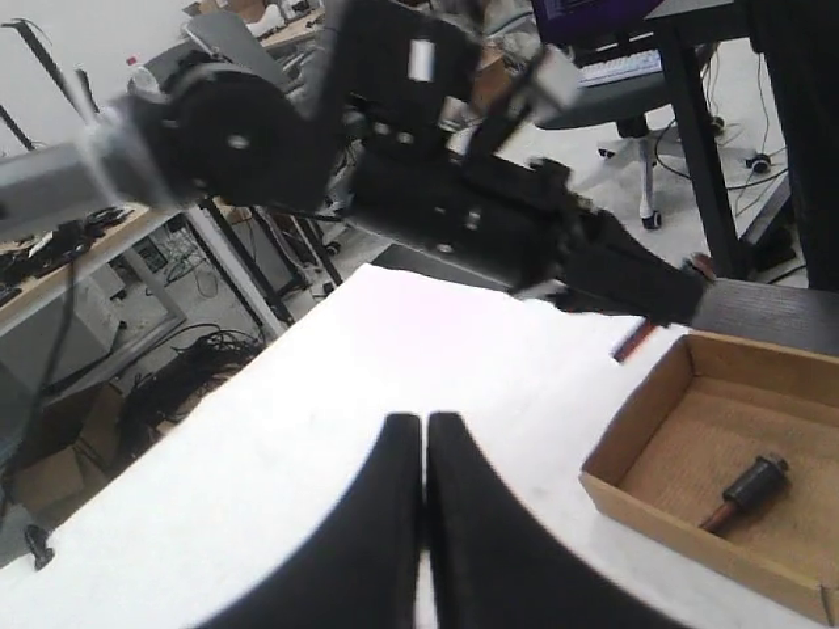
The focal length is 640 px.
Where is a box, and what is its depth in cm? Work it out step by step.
Position in the image: (721, 402)
Edges: (699, 561), (804, 353)
Apparent size = √((804 − 699)² + (561 − 353)²) = 233 px
Actual size ≈ 15.8 cm
Depth = focal length × actual size ÷ apparent size = 640 × 15.8 ÷ 233 = 43.4 cm
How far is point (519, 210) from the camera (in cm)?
31.9
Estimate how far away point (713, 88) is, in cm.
249.0
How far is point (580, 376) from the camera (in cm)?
56.7
